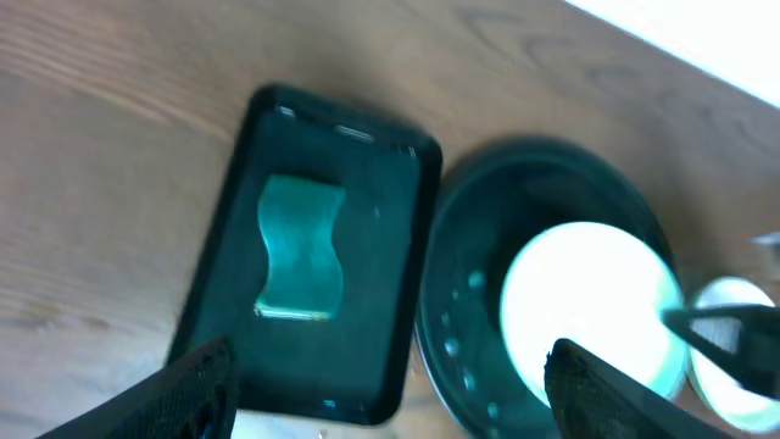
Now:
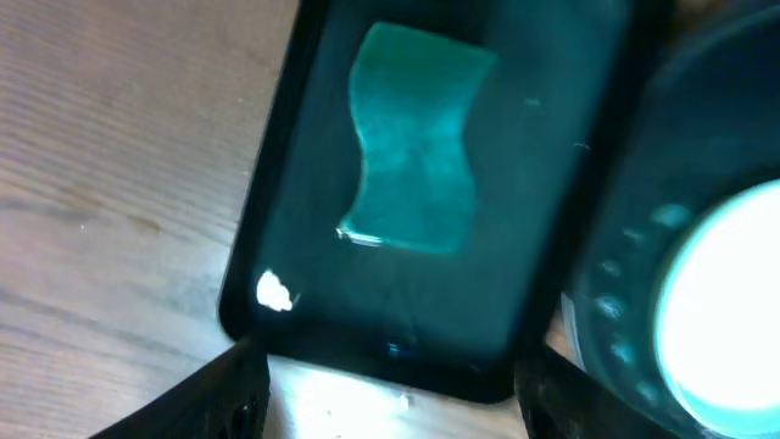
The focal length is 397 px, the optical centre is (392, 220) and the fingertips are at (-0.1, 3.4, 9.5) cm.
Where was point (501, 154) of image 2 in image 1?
[359, 250]
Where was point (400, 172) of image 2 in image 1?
[294, 264]
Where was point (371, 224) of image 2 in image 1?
[277, 299]
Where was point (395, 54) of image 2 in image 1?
[286, 192]
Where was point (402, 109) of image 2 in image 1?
[292, 225]
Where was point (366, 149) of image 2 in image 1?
[270, 252]
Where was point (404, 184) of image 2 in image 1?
[297, 272]
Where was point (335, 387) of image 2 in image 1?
out of view
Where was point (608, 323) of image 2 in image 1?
[450, 359]
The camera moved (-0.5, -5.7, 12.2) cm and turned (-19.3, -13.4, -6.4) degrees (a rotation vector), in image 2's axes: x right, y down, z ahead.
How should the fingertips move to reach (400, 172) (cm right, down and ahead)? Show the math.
Same point in image 1: (294, 264)
Lens distortion: small
Corrected for the turn = (294, 264) rotated by (19.3, 13.4, 6.4) degrees = (392, 123)
Shift in y = 123 − 172 = -49 px
Pixels from centre = 123 − 220 = -97 px
Depth = (focal length × move down − pixels from centre × move ahead) / shift = (397 × (-5.7) − (-97) × 12.2) / (-49) = (-2262.9 − (-1183.4)) / (-49) = -1079.5 / (-49) = 22.0 cm
Right of the camera = (x − centre x) × depth / focal length = (400 − 392) × 22.0 / 397 = 0.4 cm
Down from the camera = (y − centre y) × depth / focal length = (172 − 220) × 22.0 / 397 = -2.7 cm
From the fingertips = (right, down, depth) − fingertips = (0.4, -2.7, 22.0) − (-0.1, 3.4, 9.5) = (0.5, -6.1, 12.5) cm
Between the fingers? no
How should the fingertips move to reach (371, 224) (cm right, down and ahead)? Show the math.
Same point in image 1: (277, 299)
Lens distortion: small
Corrected for the turn = (277, 299) rotated by (19.3, 13.4, 6.4) degrees = (374, 155)
Shift in y = 155 − 224 = -69 px
Pixels from centre = 155 − 220 = -65 px
Depth = (focal length × move down − pixels from centre × move ahead) / shift = (397 × (-5.7) − (-65) × 12.2) / (-69) = (-2262.9 − (-793)) / (-69) = -1469.9 / (-69) = 21.3 cm
Right of the camera = (x − centre x) × depth / focal length = (371 − 392) × 21.3 / 397 = -1.1 cm
Down from the camera = (y − centre y) × depth / focal length = (224 − 220) × 21.3 / 397 = 0.2 cm
From the fingertips = (right, down, depth) − fingertips = (-1.1, 0.2, 21.3) − (-0.1, 3.4, 9.5) = (-1.0, -3.2, 11.8) cm
Between the fingers? no
